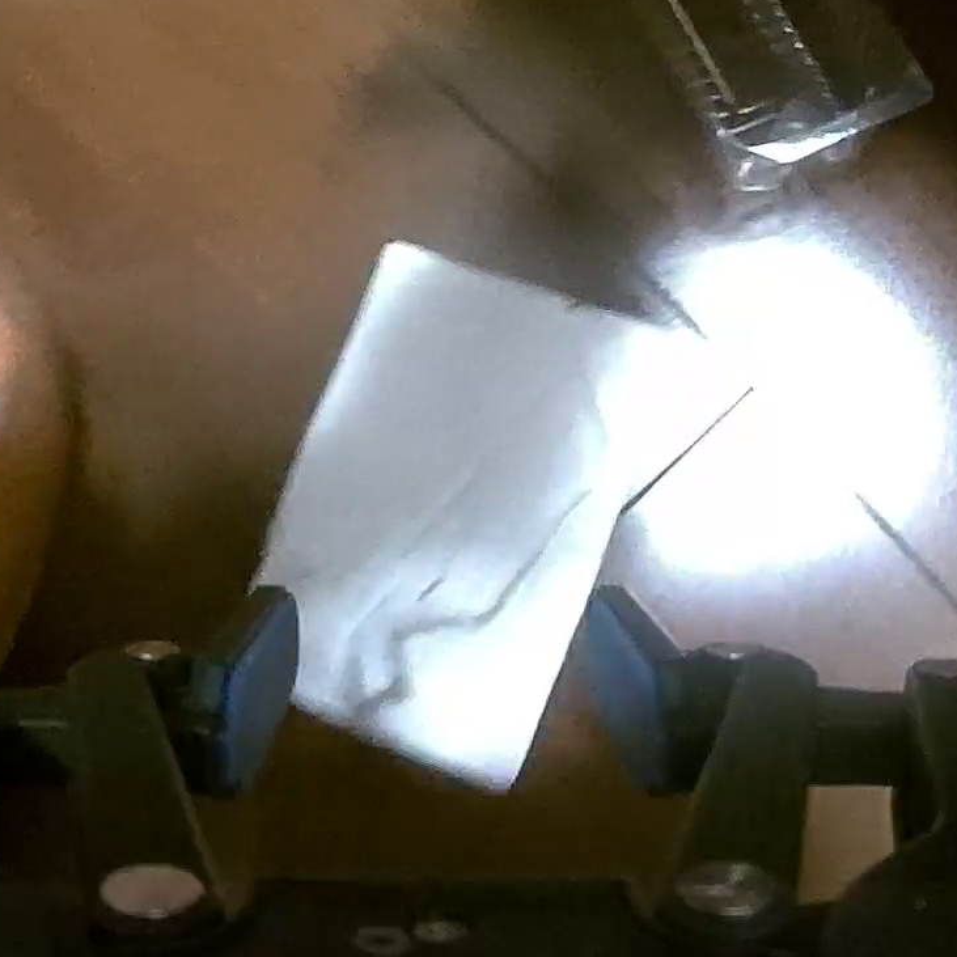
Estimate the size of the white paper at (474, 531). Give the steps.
True span ≈ 13.5 cm
Edges: (386, 745), (570, 301)
Span in the image = √((570 − 386)² + (745 − 301)²) = 481 px
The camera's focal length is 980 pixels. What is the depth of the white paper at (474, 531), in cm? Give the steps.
Depth = focal length × true span / span in the image = 980 × 13.5 / 481 = 27.5 cm
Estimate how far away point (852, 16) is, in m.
0.269
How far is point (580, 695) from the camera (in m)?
0.253
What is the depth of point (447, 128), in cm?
29.3
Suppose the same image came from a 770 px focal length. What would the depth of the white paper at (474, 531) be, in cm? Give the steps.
Depth = focal length × true span / span in the image = 770 × 13.5 / 481 = 21.6 cm
